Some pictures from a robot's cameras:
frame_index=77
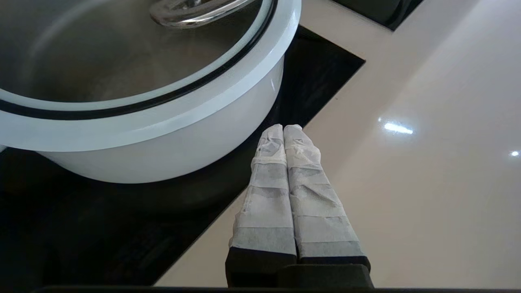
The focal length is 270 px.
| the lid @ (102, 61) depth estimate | 358 millimeters |
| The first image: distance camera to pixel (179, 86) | 196 millimeters |
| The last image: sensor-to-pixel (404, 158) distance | 301 millimeters |
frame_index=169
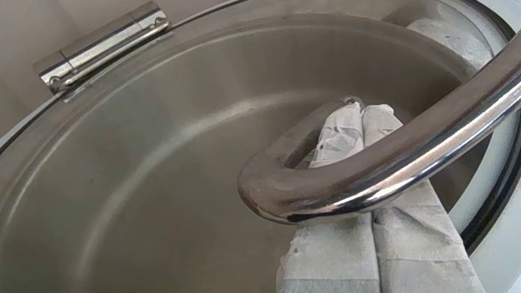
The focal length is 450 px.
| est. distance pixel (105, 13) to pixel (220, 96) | 142 millimeters |
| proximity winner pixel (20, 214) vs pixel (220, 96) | pixel (20, 214) |
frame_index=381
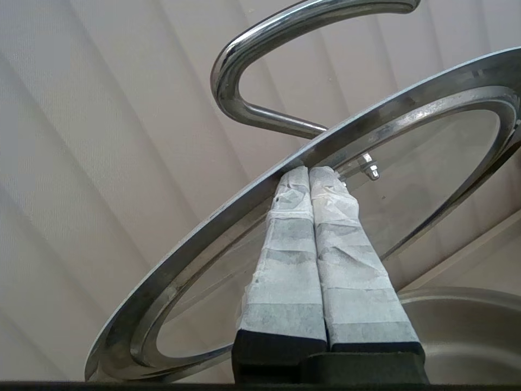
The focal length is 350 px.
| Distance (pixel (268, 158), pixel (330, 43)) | 144 millimeters |
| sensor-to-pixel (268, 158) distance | 412 millimeters |
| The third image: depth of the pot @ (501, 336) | 335 millimeters |
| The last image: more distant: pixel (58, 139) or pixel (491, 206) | pixel (491, 206) |
